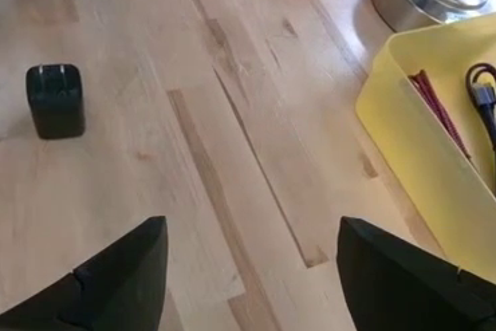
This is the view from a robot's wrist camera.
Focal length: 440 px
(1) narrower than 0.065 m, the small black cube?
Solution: yes
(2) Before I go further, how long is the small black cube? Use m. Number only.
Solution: 0.047
